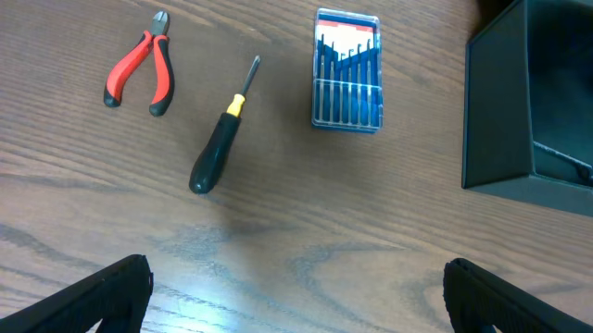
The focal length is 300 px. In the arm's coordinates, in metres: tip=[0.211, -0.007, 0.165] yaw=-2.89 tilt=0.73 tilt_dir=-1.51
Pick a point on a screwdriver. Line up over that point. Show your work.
Screwdriver: pixel (208, 166)
Spot straight below the gripper: (263, 255)
Offset right in the image ≈ -0.051 m
Offset up in the image ≈ 0.075 m
Image right, in the arm's axes = (cos(yaw), sin(yaw)) = (cos(-2.89), sin(-2.89)) = (-0.969, -0.249)
Image up, in the arm's axes = (-sin(yaw), cos(yaw)) = (0.249, -0.969)
Move = offset right × image right + offset up × image up = -0.051 × (-0.969, -0.249) + 0.075 × (0.249, -0.969) = (0.068, -0.060) m
Goal = tip + move = (0.211, -0.007) + (0.068, -0.060) = (0.279, -0.067) m
Length of the move = √(0.068² + (-0.060)²) = 0.091 m
Lined up to begin with (within 0.02 m)? 0.091 ≥ 0.02, so no
